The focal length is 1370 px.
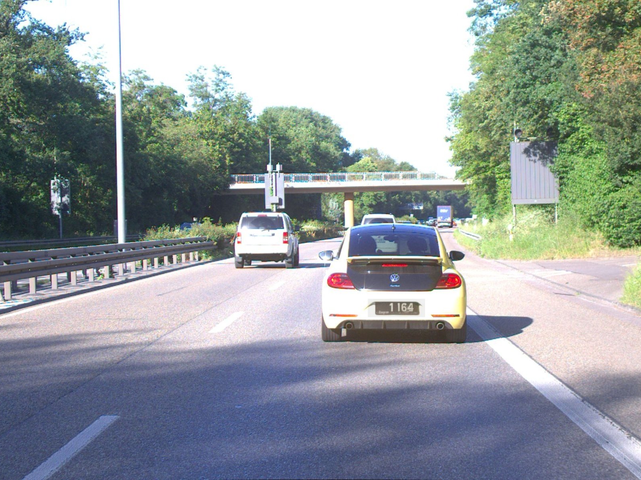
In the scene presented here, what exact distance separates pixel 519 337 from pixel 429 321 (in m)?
3.63

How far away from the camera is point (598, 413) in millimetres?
11070

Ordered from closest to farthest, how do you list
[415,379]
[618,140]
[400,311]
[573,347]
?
[415,379]
[400,311]
[573,347]
[618,140]

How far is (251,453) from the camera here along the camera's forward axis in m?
9.14

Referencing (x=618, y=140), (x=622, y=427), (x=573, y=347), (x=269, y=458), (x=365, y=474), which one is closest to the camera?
(x=365, y=474)

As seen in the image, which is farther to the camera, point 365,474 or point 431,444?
point 431,444

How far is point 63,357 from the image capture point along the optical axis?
50.7ft

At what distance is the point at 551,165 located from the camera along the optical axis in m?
61.0

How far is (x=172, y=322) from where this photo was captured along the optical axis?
2042cm

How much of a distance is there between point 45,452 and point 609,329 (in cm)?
1222

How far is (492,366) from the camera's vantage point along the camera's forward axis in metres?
14.8

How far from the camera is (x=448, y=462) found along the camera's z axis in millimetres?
8823

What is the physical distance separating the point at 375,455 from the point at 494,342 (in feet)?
28.7

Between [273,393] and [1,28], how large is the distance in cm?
6996

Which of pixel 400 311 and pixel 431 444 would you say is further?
pixel 400 311

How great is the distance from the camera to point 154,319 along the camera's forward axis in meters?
21.3

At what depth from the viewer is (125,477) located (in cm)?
830

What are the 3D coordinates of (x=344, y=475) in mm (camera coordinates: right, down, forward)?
(147, 1425, 8369)

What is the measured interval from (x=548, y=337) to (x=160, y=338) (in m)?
5.18

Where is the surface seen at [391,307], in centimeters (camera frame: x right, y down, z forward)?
(80, 74, 1532)

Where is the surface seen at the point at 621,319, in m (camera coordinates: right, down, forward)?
(4.75, 1.25, 21.68)

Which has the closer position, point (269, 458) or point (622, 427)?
point (269, 458)

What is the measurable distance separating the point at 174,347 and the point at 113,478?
8.57 m
